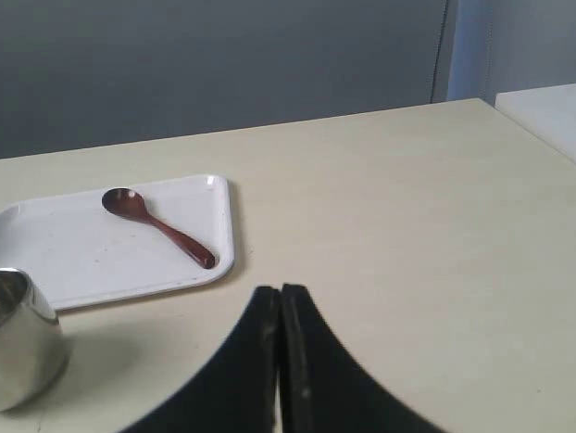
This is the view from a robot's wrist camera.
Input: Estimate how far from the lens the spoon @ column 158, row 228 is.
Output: It's 467mm away.
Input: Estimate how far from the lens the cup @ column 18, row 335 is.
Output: It's 287mm away.
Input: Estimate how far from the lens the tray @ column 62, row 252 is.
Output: It's 451mm away.
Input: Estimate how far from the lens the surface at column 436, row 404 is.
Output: It's 293mm away.
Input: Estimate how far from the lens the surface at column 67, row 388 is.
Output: It's 324mm away.
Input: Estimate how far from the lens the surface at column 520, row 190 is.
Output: It's 477mm away.
